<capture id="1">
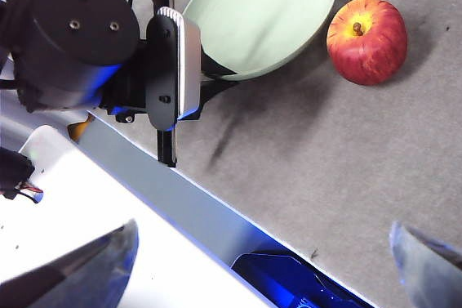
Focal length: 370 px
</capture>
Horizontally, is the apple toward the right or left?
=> right
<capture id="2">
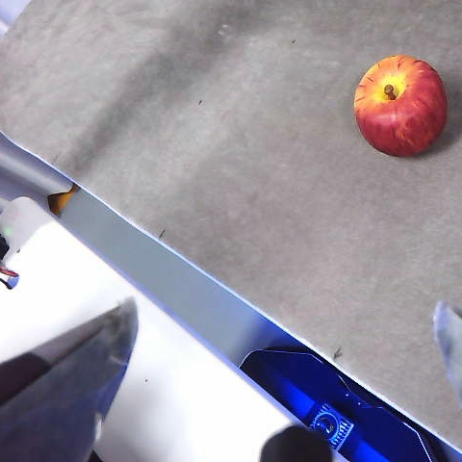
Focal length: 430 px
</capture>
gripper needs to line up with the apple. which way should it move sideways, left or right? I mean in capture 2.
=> right
